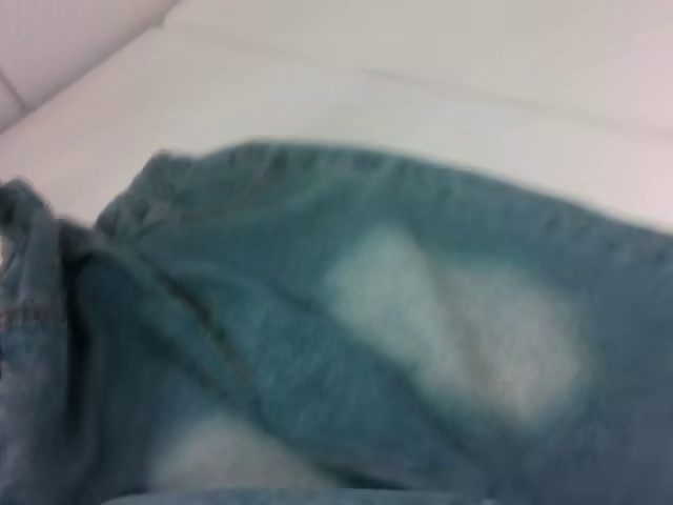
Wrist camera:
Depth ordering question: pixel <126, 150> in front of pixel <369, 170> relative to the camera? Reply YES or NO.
NO
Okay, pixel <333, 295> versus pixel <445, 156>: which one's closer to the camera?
pixel <333, 295>
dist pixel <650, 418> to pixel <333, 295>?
190 mm
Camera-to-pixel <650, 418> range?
289 mm
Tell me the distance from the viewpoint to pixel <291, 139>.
556 mm
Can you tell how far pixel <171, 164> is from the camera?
553 mm
